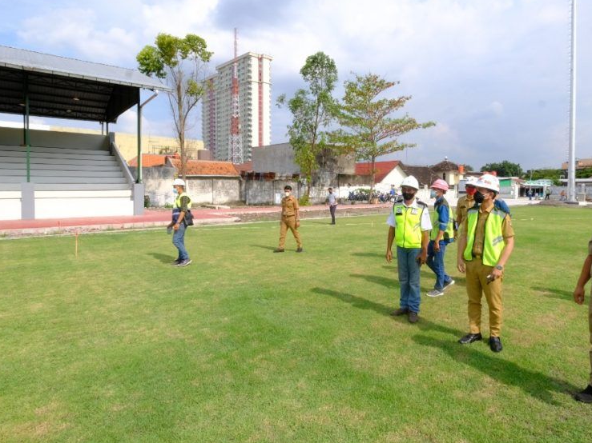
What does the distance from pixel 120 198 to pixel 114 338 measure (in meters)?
15.0

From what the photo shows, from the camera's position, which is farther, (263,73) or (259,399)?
(263,73)

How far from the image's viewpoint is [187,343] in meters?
4.46

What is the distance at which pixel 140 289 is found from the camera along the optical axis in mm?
6681

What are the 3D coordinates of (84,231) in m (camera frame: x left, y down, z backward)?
(7.06, 0.29, -14.16)

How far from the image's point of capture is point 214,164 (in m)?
36.4

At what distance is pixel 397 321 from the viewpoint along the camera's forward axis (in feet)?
16.2

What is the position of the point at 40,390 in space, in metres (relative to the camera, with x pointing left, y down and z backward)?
(2.11, 1.40, -3.61)

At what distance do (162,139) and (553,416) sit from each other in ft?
244

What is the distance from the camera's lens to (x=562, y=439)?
2608 mm

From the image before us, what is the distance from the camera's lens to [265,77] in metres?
74.7

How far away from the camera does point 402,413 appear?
9.79 ft

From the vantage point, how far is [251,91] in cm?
7209

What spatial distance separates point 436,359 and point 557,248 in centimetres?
841

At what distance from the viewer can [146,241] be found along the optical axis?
11806 millimetres

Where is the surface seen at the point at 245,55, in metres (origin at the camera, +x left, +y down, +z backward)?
(9.12, -31.00, -73.10)

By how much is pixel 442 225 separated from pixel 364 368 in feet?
10.4

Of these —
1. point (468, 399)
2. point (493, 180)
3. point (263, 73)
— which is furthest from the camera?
point (263, 73)

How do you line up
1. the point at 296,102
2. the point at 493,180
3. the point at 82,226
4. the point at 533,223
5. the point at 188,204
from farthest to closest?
the point at 296,102 → the point at 533,223 → the point at 82,226 → the point at 188,204 → the point at 493,180

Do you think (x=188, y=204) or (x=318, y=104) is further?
(x=318, y=104)

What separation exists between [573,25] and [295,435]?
39.5m

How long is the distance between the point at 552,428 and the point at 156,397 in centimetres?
302

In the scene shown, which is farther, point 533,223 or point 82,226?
point 533,223
